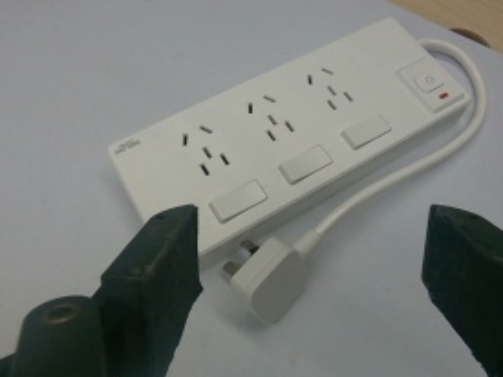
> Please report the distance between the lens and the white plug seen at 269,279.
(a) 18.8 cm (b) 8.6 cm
(a) 18.8 cm
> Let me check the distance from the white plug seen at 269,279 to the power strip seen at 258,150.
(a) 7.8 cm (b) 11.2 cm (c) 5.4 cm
(a) 7.8 cm
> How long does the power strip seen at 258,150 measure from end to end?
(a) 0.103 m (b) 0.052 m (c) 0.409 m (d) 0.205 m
(d) 0.205 m
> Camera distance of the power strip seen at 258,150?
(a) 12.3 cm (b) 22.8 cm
(b) 22.8 cm
